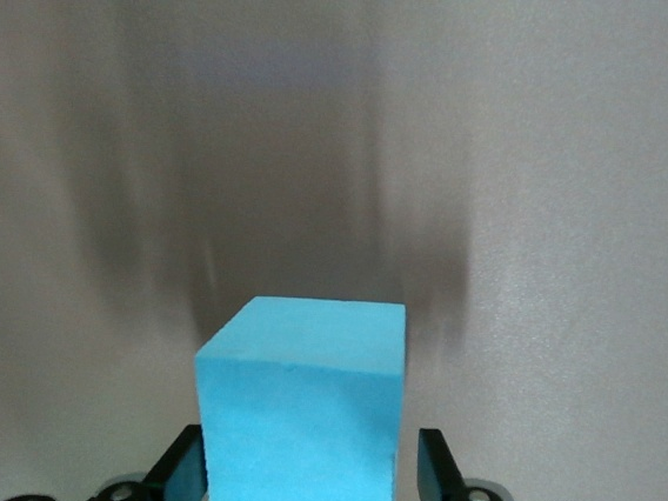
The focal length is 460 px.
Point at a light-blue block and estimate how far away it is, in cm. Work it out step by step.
Location: (300, 376)
Endpoints: (200, 410), (399, 423)
Size in pixels = sqrt((399 - 200)^2 + (423 - 410)^2) = 199 px
Actual size: about 5.7 cm
Distance = focal length * actual size / size in pixels = 460 * 5.7 / 199 = 13.2 cm
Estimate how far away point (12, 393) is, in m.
0.218
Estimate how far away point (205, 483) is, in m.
0.152
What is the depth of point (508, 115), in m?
0.153
